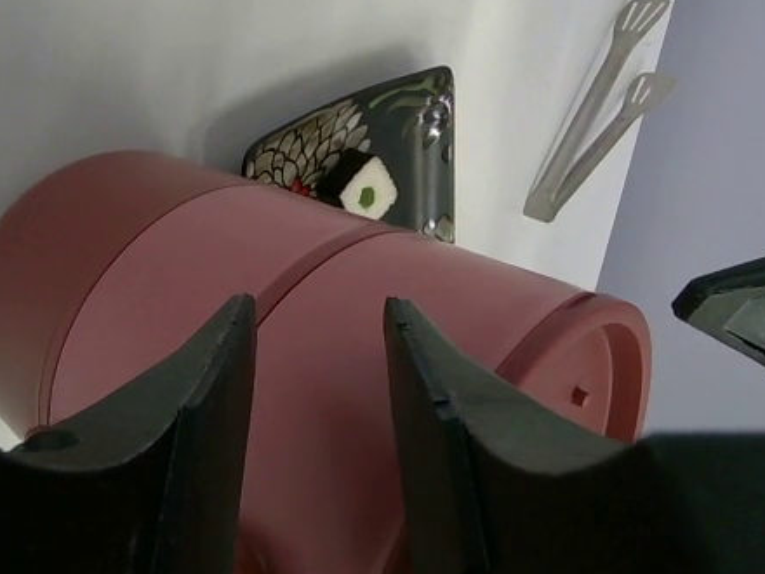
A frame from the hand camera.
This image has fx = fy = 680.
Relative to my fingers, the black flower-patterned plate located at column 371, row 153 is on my right.
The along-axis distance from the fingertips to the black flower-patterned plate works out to 8.6 inches.
